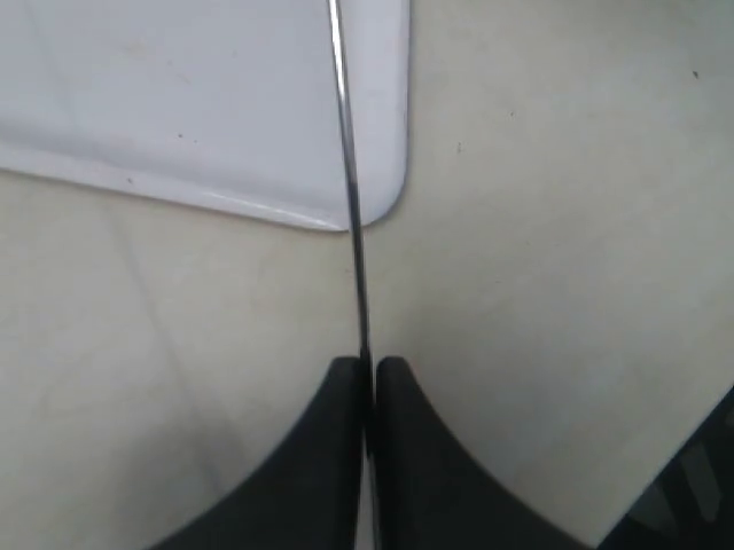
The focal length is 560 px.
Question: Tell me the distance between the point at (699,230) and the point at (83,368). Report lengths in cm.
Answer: 29.4cm

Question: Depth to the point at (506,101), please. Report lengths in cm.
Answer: 25.2cm

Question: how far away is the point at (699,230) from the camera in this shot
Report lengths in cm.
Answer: 29.9cm

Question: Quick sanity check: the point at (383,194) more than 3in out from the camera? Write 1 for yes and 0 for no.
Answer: 1

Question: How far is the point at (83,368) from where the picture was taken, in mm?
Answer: 148mm

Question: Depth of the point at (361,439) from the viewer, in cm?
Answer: 9.4cm

